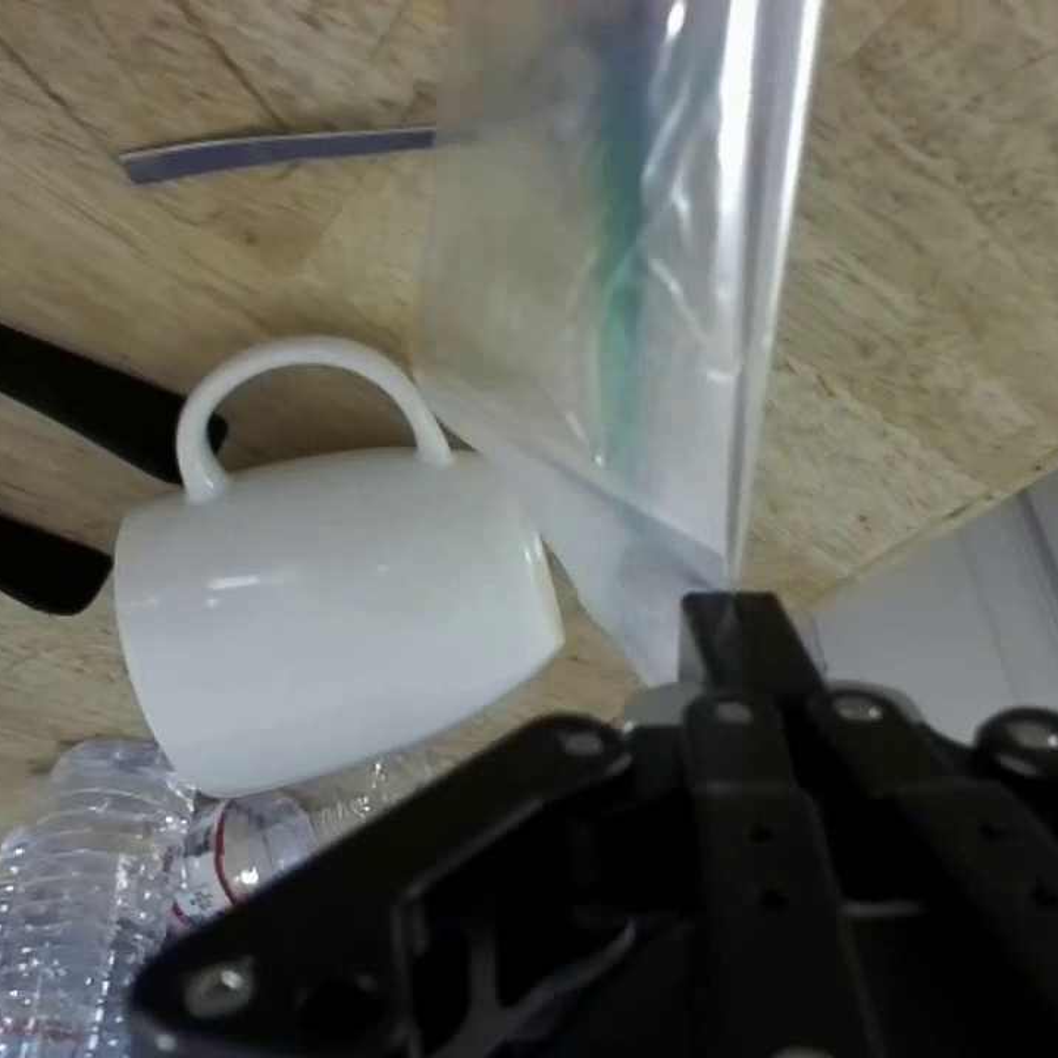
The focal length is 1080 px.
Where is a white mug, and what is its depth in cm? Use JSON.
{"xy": [325, 604], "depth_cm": 29.7}
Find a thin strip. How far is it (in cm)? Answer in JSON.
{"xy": [279, 153], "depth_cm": 26.1}
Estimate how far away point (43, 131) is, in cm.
25.7
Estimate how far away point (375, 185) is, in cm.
27.0
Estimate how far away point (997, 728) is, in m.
0.121
